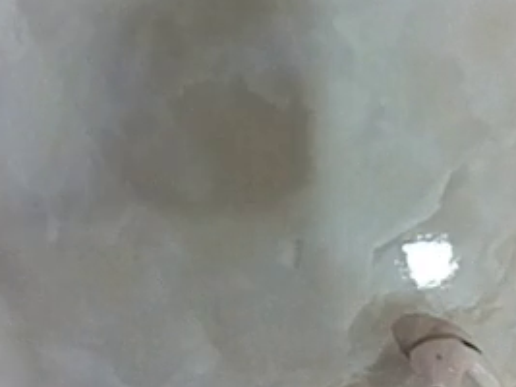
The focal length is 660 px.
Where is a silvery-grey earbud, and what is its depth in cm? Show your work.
Location: (439, 351)
Opposite edges: (421, 378), (474, 342)
Size in pixels = sqrt((474 - 421)^2 + (378 - 342)^2) = 64 px
Physical size ≈ 1.7 cm
Distance from the camera = focal length * physical size / size in pixels = 660 * 1.7 / 64 = 17.5 cm
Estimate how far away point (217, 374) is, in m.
0.155
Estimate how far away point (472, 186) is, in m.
0.149
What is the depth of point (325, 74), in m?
0.139
